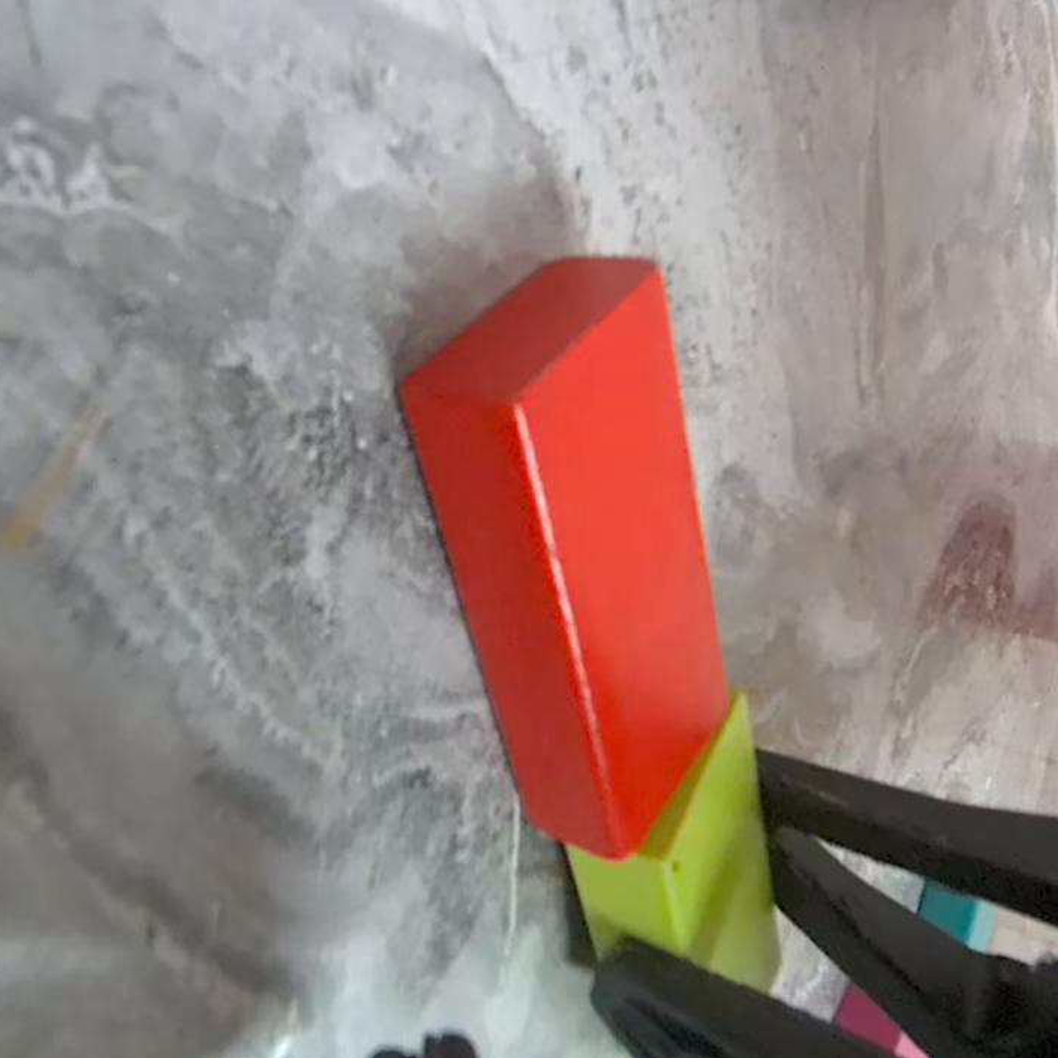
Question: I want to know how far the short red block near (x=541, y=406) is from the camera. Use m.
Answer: 0.091 m.

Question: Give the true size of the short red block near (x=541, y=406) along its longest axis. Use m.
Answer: 0.063 m.

